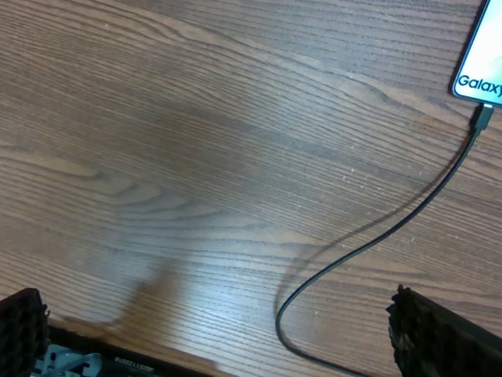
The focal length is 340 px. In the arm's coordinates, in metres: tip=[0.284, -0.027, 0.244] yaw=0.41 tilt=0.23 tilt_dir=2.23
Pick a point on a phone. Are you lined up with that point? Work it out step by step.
Phone: at (499, 72)
Where the gripper would land: (222, 165)
Offset right in the image: about 0.241 m
Offset up in the image: about 0.090 m
Image right, in the arm's axes = (cos(yaw), sin(yaw)) = (cos(0.41), sin(0.41)) = (0.917, 0.399)
Image up, in the arm's axes = (-sin(yaw), cos(yaw)) = (-0.399, 0.917)
Move = offset right * image right + offset up * image up = 0.241 * (0.917, 0.399) + 0.090 * (-0.399, 0.917) = (0.185, 0.179) m
New position = tip + move = (0.284, -0.027) + (0.185, 0.179) = (0.469, 0.152) m
Distance to move = sqrt(0.185^2 + 0.179^2) = 0.257 m
Lined up (within 0.02 m)? 0.257 >= 0.02, so no
